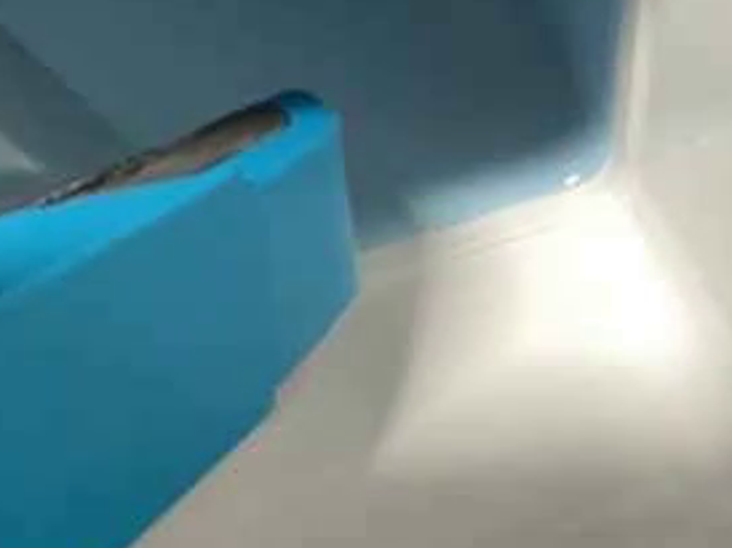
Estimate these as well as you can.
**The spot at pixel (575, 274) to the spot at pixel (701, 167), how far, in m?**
0.026

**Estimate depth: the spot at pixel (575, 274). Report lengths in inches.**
6.5

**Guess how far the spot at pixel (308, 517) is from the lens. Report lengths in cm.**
15.1

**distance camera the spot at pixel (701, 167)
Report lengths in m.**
0.149

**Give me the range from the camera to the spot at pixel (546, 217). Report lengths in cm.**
17.2

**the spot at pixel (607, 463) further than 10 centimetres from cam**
yes

